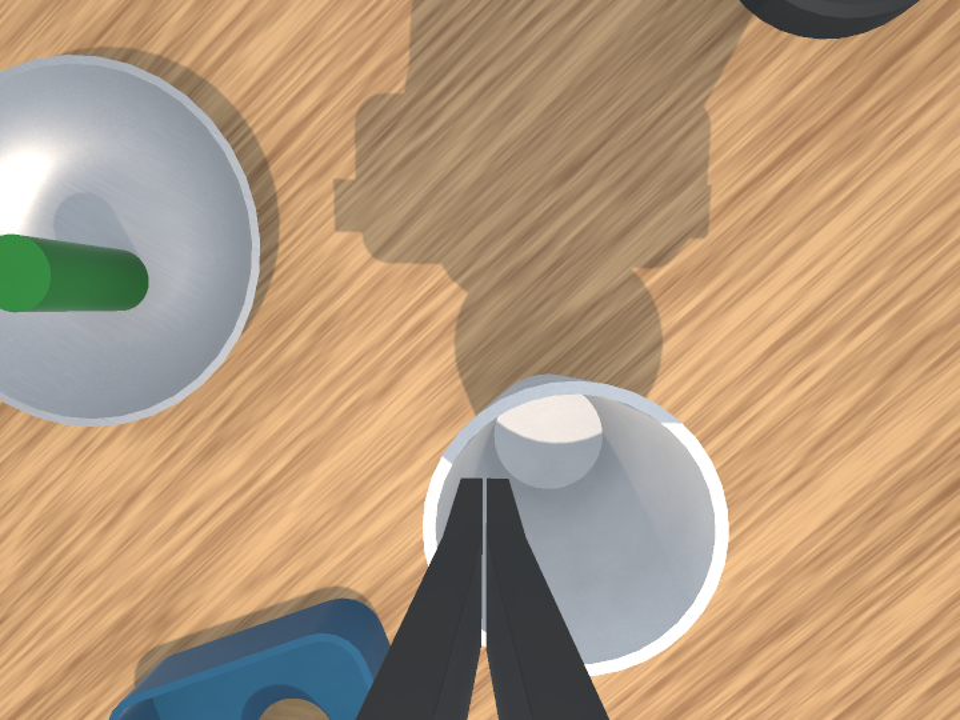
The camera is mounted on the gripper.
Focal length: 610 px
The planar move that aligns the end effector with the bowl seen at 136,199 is 14 centimetres left and 5 centimetres up.
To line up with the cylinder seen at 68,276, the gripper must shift left.
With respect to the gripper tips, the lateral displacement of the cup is 4 centimetres right.
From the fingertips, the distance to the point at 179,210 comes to 20 centimetres.
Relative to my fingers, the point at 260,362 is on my left.
